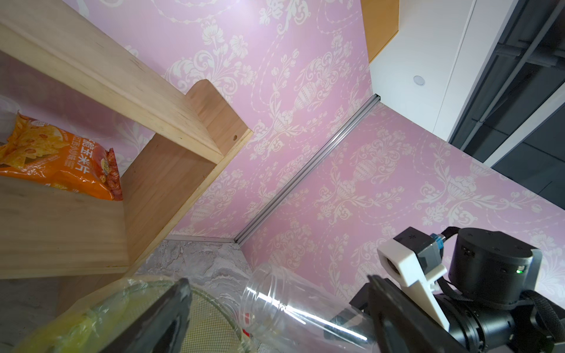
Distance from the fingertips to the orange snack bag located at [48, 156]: 38 centimetres.
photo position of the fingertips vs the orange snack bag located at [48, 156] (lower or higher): Lower.
